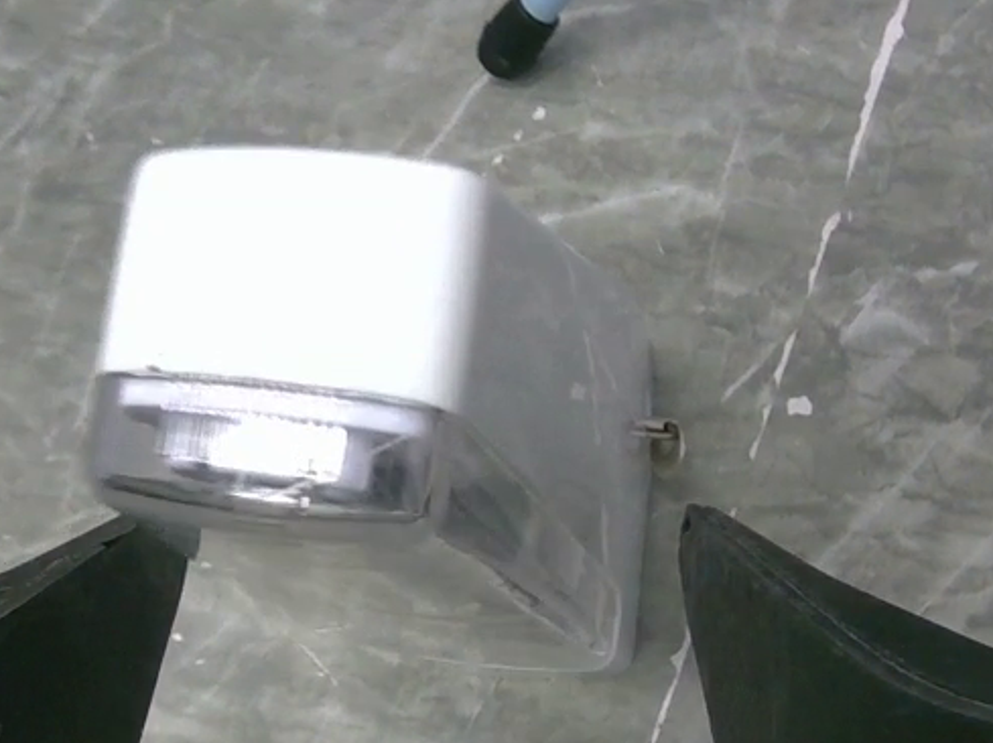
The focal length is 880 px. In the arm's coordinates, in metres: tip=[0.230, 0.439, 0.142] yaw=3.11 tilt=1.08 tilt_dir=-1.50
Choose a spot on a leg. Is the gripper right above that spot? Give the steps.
Leg: pixel (518, 31)
Spot straight below the gripper: (426, 525)
Error right in the picture ≈ 0.004 m
Error up in the picture ≈ 0.162 m
Picture right, in the arm's axes = (cos(yaw), sin(yaw)) = (cos(3.11), sin(3.11)) = (-1.000, 0.032)
Picture up, in the arm's axes = (-sin(yaw), cos(yaw)) = (-0.032, -1.000)
Move = error right × picture right + error up × picture up = 0.004 × (-1.000, 0.032) + 0.162 × (-0.032, -1.000) = (-0.009, -0.162) m
Goal = tip + move = (0.230, 0.439) + (-0.009, -0.162) = (0.221, 0.277) m
Length of the move = √((-0.009)² + (-0.162)²) = 0.162 m
Lined up (within 0.02 m)? 0.162 ≥ 0.02, so no
